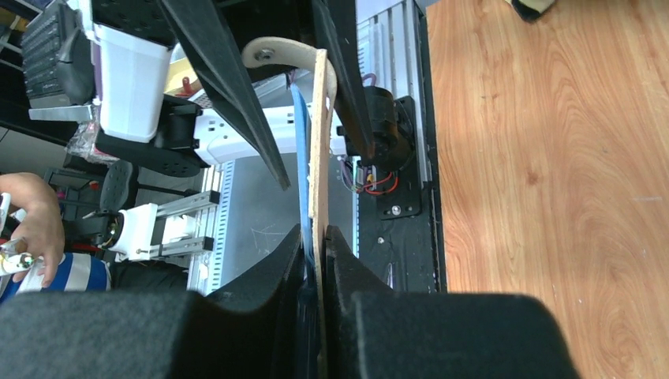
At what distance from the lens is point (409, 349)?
0.030 metres

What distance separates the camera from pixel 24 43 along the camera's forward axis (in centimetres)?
65.6

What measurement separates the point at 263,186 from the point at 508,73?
488 millimetres

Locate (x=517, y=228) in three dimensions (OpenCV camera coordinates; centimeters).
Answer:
(22.4, 4.9, 40.5)

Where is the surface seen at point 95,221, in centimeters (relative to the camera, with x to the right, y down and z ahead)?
(-60.9, 8.8, 86.7)

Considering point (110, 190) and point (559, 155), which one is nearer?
point (559, 155)

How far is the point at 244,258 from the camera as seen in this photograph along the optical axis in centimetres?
68.9

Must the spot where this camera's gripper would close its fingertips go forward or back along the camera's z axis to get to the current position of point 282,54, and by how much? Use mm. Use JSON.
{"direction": "forward", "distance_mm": 23}

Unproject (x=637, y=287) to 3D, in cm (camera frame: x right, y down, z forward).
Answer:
(29.8, 9.7, 32.7)

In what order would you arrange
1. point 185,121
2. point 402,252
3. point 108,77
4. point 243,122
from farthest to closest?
point 402,252 → point 185,121 → point 108,77 → point 243,122

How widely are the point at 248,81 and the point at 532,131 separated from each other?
15.96 inches

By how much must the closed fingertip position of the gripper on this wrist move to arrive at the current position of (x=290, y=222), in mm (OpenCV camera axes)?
(-71, 46, 492)

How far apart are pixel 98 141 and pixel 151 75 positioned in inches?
5.50

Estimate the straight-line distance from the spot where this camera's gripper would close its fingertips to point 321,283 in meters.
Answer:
0.042

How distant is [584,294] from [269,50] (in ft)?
1.275

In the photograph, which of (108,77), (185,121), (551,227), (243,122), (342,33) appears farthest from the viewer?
(185,121)

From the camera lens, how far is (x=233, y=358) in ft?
0.166

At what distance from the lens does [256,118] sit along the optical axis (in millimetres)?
146

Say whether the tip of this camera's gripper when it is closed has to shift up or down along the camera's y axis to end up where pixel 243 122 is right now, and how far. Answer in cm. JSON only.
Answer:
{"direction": "up", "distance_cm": 5.3}

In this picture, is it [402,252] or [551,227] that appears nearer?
[551,227]

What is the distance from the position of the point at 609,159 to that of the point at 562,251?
113mm

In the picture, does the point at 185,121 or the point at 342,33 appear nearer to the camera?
the point at 342,33

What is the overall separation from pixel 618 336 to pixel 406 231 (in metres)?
0.250

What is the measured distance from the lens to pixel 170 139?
0.418 metres

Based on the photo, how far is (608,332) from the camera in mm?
330

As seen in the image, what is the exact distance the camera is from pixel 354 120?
0.519ft

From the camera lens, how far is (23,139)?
314.2 centimetres
